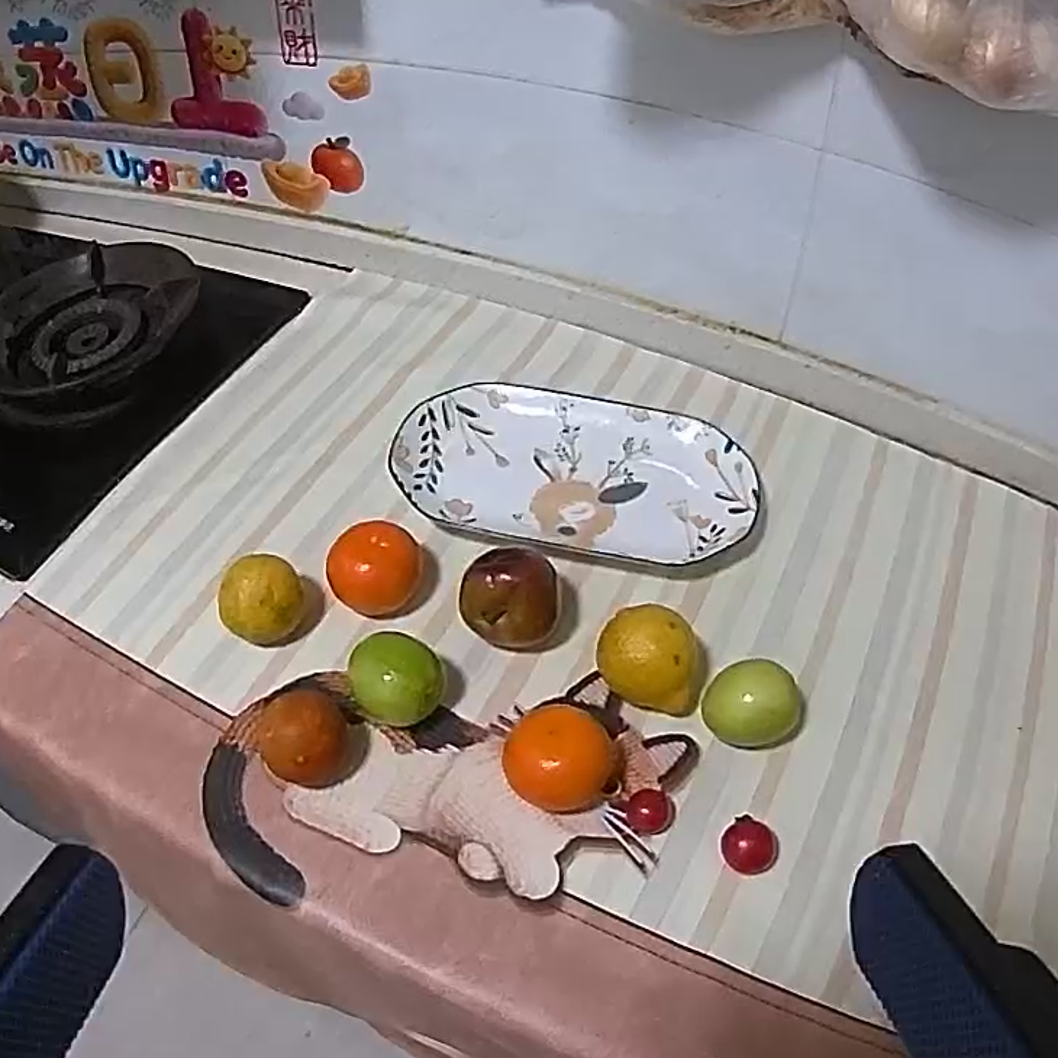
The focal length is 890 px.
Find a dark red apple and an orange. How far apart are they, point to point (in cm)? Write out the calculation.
Dark red apple: at (513, 583), depth ≈ 55.5 cm
Orange: at (561, 760), depth ≈ 49.8 cm
Difference across the image ≈ 10.3 cm
Depth difference = 55.5 - 49.8 = 5.7 cm
Total distance = √(difference across the image² + depth difference²) = √(10.3² + 5.7²) = 11.8 cm
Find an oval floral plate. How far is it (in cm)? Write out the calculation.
Location: (568, 473)
Opposite edges: (393, 439), (757, 508)
Span in pixels = √((757 - 393)² + (508 - 439)²) = 370 px
Real span ≈ 28.2 cm
Distance = focal length · real span / span in pixels = 890 · 28.2 / 370 = 67.8 cm
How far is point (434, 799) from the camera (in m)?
0.529
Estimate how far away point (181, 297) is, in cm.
77.0
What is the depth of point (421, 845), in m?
0.511
